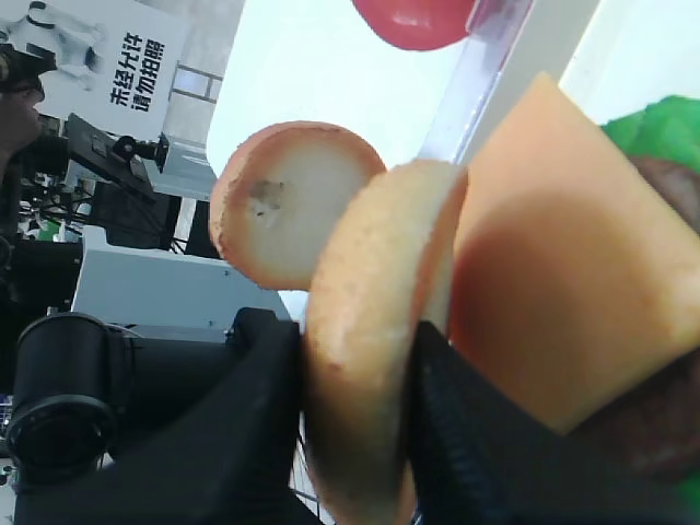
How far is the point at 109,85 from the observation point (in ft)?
8.08

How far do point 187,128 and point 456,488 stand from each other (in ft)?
9.84

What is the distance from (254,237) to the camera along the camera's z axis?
266 millimetres

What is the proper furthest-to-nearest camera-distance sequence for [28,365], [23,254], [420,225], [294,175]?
[23,254] > [28,365] > [294,175] > [420,225]

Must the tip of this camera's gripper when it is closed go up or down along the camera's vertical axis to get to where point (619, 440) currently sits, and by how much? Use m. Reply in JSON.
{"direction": "down", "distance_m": 0.022}

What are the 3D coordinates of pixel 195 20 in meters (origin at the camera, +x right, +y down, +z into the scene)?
(-1.114, -1.591, 3.797)

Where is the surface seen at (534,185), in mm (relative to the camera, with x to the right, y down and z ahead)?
(53, -18, 157)

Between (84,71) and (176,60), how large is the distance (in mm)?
399

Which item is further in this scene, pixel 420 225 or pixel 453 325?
pixel 453 325

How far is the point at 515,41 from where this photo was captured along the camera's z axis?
21.4cm

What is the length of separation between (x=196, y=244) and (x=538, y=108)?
1.93 metres

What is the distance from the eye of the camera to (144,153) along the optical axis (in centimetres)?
112.9

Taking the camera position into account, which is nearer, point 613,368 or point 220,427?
point 220,427

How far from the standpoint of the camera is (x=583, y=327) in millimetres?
134

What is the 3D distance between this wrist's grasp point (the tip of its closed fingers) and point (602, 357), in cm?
6.1

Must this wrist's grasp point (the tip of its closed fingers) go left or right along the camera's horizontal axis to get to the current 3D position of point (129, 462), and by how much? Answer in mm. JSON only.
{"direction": "left", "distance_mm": 27}

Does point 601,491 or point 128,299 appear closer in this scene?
point 601,491

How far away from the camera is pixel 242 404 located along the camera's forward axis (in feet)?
0.27

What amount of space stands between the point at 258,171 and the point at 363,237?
15.8 centimetres

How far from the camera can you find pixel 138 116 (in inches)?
100.86

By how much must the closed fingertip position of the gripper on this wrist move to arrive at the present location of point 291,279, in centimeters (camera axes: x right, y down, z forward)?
(-3.3, -0.7, 16.3)

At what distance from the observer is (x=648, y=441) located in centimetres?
12.6

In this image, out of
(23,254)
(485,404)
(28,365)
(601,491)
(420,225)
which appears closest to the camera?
(601,491)

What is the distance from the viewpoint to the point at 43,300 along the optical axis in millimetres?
843

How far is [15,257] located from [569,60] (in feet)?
2.76

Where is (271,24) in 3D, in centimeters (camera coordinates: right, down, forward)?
(-7.9, -21.4, 52.0)

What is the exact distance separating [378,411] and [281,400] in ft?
0.06
